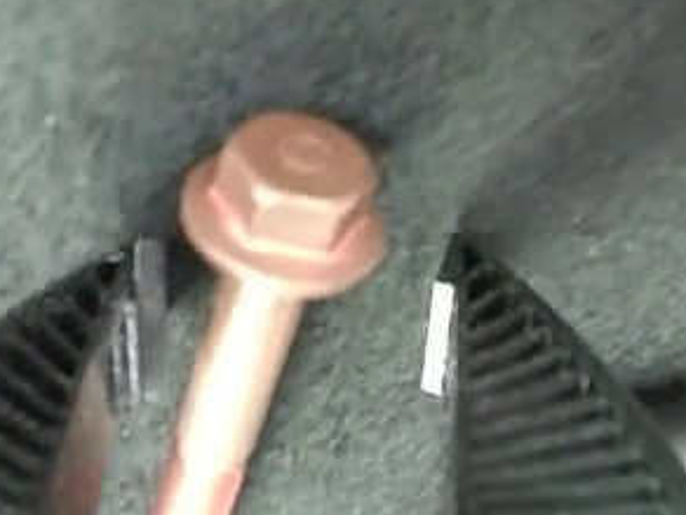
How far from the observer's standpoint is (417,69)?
130 mm

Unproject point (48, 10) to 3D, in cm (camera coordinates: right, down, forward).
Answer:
(-3.3, -2.8, 11.5)

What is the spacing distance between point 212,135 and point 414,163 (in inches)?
1.07

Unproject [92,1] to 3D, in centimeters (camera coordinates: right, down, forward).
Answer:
(-2.8, -2.9, 11.6)

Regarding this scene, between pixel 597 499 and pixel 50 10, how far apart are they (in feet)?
0.247

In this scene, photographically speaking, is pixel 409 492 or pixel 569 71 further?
pixel 409 492

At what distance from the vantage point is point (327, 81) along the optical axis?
129mm

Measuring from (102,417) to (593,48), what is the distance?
2.95 inches

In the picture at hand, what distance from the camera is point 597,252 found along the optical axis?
6.16 inches

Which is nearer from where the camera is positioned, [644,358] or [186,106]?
[186,106]

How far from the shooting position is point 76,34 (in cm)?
11.8

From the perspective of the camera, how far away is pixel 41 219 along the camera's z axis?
13.3 centimetres

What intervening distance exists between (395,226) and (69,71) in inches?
1.95

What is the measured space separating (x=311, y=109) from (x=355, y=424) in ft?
0.191

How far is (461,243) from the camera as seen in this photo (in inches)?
5.67

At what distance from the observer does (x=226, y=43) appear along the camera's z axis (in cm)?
12.2

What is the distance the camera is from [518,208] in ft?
0.485

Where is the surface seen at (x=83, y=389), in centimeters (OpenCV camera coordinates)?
(-2.7, 1.4, 11.0)

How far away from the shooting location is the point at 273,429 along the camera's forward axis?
165mm

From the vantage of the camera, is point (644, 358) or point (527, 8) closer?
point (527, 8)
